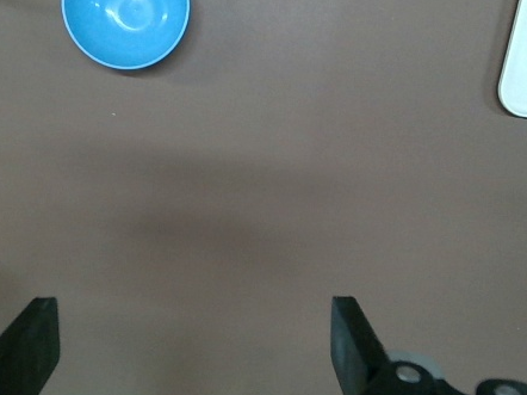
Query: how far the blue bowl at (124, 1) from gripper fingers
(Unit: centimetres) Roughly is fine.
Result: 42 centimetres.
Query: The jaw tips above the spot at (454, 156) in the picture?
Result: No.
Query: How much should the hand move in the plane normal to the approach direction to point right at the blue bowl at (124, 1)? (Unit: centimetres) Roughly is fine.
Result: Left: 10 centimetres, then up: 18 centimetres.
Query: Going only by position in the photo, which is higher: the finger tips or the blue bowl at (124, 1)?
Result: The blue bowl at (124, 1).
